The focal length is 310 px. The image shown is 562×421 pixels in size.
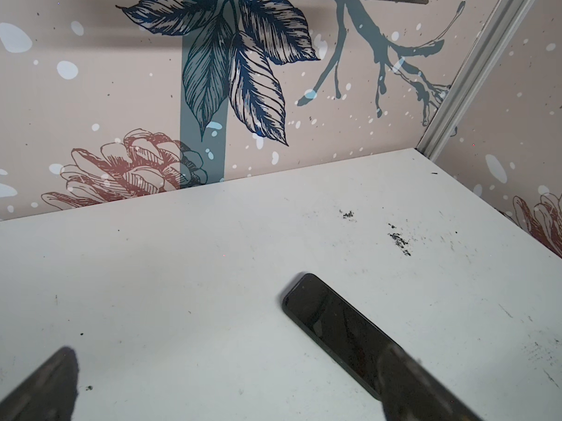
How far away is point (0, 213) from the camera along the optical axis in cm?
40.0

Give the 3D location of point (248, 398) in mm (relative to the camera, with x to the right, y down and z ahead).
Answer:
(-38, 184, 349)

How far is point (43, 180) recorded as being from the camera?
1.341 ft

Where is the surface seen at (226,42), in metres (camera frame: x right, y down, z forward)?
(-0.083, -0.233, 0.439)

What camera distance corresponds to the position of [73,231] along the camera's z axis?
0.418 metres

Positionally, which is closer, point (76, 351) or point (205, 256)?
point (76, 351)

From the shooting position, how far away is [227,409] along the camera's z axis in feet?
1.103

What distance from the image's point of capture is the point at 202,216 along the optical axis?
507 mm

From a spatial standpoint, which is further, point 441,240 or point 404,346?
point 441,240

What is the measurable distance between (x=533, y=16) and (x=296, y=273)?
25.37 inches

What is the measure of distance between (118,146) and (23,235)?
0.177 m

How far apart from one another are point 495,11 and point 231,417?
81.6cm

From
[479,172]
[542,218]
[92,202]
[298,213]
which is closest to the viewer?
[92,202]

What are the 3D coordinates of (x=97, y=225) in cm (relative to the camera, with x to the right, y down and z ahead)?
(-27.9, 2.1, 43.8)

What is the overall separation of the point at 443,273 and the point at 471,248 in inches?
3.91

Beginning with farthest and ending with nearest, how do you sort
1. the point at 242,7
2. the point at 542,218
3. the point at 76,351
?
the point at 542,218
the point at 242,7
the point at 76,351

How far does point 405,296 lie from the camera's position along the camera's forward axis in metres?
0.507

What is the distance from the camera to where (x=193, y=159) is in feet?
1.748

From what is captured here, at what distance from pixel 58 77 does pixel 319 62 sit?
1.360 ft

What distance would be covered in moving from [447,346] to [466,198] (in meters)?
0.367

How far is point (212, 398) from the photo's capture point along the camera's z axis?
337 millimetres

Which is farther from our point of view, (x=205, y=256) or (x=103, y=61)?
(x=205, y=256)

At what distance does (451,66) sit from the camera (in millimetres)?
735
